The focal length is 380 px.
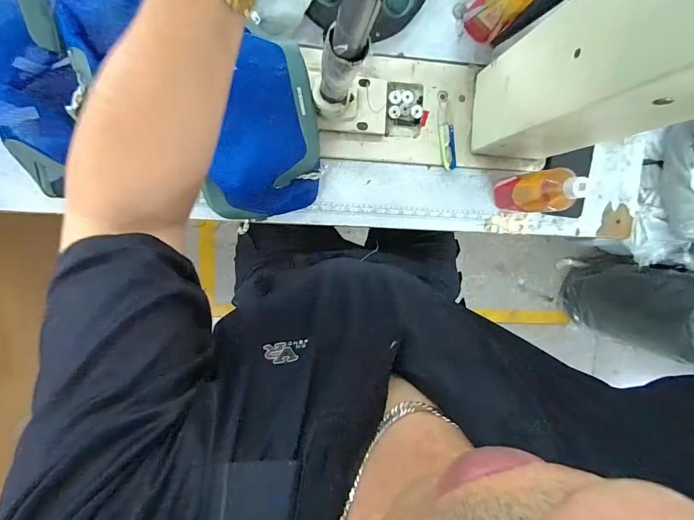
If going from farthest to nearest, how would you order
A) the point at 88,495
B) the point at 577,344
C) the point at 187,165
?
the point at 577,344, the point at 187,165, the point at 88,495

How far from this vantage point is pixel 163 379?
21.8cm

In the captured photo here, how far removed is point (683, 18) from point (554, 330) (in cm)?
145.8

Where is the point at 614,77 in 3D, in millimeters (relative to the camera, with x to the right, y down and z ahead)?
(281, -191, 394)

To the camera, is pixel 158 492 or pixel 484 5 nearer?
pixel 158 492

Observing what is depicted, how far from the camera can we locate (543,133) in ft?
2.18

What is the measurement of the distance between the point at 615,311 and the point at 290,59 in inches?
53.49

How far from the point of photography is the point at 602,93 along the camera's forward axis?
411mm

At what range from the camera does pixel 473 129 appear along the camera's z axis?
68.1 cm

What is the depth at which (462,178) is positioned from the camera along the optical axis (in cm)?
69.3

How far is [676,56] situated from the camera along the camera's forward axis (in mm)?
331

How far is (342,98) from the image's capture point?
1.833 feet

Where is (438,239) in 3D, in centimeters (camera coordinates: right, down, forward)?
(20.6, -4.5, 84.5)

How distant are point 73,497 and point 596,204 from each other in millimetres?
872

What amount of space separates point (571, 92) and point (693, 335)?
97.6 cm

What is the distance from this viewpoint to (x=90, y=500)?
0.546 feet

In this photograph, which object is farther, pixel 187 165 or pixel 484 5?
pixel 484 5

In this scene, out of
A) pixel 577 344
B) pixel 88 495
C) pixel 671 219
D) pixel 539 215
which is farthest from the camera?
pixel 577 344

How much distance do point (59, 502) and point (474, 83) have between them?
2.477 feet

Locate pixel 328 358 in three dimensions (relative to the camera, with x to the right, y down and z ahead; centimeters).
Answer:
(-1.3, 6.9, 26.6)

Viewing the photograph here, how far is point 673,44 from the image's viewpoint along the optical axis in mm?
333

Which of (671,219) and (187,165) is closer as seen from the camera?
(187,165)

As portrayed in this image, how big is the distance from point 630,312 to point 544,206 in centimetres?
94.9
